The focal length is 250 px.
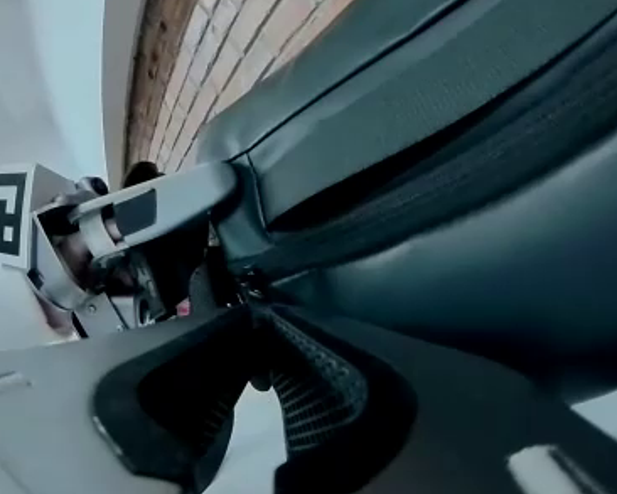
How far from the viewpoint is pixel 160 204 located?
0.129 metres

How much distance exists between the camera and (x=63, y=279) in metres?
0.109

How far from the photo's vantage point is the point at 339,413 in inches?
3.21

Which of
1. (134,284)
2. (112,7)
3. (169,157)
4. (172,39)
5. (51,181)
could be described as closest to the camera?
(51,181)

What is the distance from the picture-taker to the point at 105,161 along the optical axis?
938mm

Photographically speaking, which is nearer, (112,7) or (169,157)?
(112,7)

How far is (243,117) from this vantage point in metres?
0.149

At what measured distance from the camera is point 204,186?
13.7 centimetres

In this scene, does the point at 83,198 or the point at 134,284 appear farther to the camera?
the point at 134,284

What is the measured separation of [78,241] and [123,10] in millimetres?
619

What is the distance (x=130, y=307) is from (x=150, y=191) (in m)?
0.082

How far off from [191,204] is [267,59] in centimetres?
36.9

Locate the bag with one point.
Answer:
(540, 145)

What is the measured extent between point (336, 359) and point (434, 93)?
0.097m

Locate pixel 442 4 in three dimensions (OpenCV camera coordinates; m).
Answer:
(0.058, -0.090, 0.067)

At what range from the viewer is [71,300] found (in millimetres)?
118

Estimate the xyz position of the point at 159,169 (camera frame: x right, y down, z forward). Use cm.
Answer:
(-63.4, -31.0, 92.9)

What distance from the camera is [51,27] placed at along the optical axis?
458 millimetres
